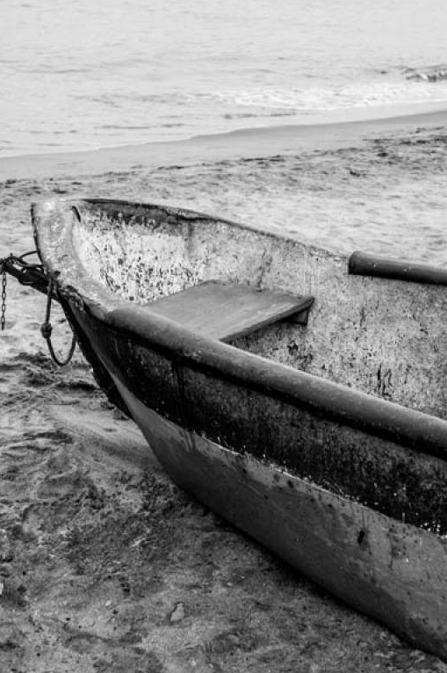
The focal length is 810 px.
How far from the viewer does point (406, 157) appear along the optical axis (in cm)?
1027

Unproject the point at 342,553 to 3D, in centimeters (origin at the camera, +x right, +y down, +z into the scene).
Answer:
(41, 74, 277)

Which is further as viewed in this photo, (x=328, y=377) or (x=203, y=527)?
(x=328, y=377)

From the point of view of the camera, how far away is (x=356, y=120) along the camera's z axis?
44.9 feet

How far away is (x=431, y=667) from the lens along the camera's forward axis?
2.68m

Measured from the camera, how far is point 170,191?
27.5 ft

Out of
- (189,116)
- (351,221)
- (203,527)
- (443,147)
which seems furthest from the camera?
(189,116)

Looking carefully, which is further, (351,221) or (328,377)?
(351,221)

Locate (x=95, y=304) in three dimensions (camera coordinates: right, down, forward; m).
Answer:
(-0.52, -0.13, 3.29)

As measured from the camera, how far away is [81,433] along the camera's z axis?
405 cm

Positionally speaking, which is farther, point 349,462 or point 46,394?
point 46,394

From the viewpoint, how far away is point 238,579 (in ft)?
10.1

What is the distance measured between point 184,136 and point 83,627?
989cm

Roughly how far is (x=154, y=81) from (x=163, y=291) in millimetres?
12890

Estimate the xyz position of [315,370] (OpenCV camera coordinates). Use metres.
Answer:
(0.47, 0.17, 4.13)

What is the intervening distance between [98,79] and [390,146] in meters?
7.72

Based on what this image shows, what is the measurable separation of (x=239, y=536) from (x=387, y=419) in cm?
119

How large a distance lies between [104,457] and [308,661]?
152cm

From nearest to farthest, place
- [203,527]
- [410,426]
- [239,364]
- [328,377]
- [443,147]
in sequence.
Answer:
[410,426] < [239,364] < [203,527] < [328,377] < [443,147]

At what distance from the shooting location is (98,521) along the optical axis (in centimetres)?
338

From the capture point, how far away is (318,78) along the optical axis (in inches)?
717

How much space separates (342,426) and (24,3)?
27544 millimetres

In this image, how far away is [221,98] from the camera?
15141 mm
